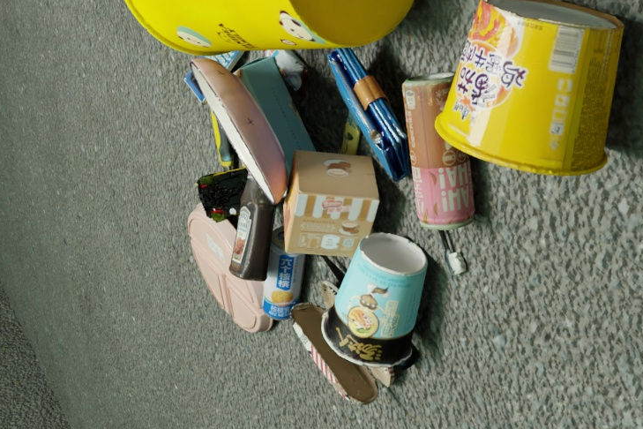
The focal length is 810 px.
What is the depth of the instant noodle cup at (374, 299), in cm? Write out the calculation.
Edge pixels: (375, 232), (375, 366)
Physical size ≈ 14.9 cm
Apparent size = 366 - 232 = 134 px
Distance = focal length × physical size / apparent size = 810 × 14.9 / 134 = 90.1 cm
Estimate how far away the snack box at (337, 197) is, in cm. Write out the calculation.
Edge pixels: (331, 153), (331, 256)
Physical size ≈ 11.8 cm
Apparent size = 256 - 153 = 103 px
Distance = focal length × physical size / apparent size = 810 × 11.8 / 103 = 92.8 cm
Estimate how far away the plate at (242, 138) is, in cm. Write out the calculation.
Edge pixels: (197, 58), (282, 200)
Physical size ≈ 19.2 cm
Apparent size = √((282 - 197)² + (200 - 58)²) = 165 px
Distance = focal length × physical size / apparent size = 810 × 19.2 / 165 = 94.3 cm
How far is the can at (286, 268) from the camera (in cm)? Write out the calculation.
Edge pixels: (282, 230), (267, 314)
Physical size ≈ 12.0 cm
Apparent size = √((282 - 267)² + (314 - 230)²) = 85 px
Distance = focal length × physical size / apparent size = 810 × 12.0 / 85 = 114.4 cm
